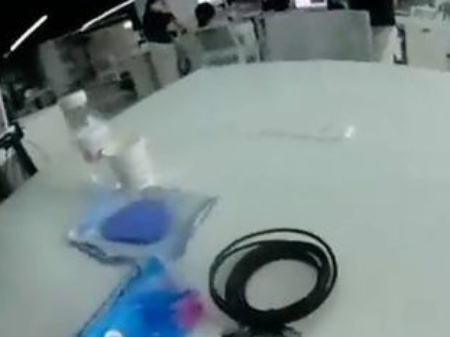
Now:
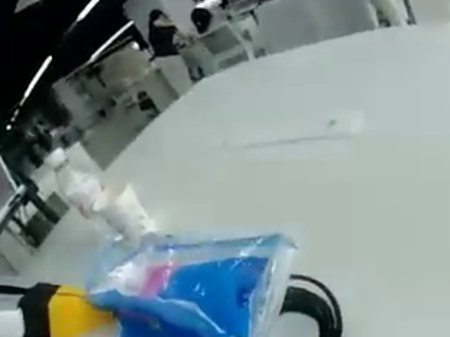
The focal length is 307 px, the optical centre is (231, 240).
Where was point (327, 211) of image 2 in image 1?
[322, 192]
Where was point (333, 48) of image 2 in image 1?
[332, 69]
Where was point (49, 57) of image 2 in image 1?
[45, 16]
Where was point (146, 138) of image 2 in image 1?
[139, 110]
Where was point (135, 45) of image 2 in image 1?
[128, 24]
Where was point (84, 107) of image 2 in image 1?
[65, 74]
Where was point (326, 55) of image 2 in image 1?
[324, 74]
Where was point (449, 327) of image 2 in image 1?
[420, 283]
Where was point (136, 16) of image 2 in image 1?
out of view
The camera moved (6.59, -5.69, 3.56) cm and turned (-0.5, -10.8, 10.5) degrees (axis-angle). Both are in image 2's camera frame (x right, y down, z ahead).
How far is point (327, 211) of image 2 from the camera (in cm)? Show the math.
Same point in image 1: (322, 192)
Lens distortion: small
Corrected for the turn = (322, 192) rotated by (0.5, 10.8, -10.5) degrees = (378, 163)
Shift in x = 378 − 327 = 51 px
Pixels from centre = 378 − 231 = 147 px
Depth = (focal length × move right − pixels from centre × move ahead) / shift = (307 × 6.59 − 147 × 3.56) / 51 = (2023.13 − 523.32) / 51 = 1499.81 / 51 = 29.4 cm
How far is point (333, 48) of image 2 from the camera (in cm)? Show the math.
Same point in image 1: (332, 69)
Lens distortion: too large to triangulate
Depth ≈ 67.2 cm
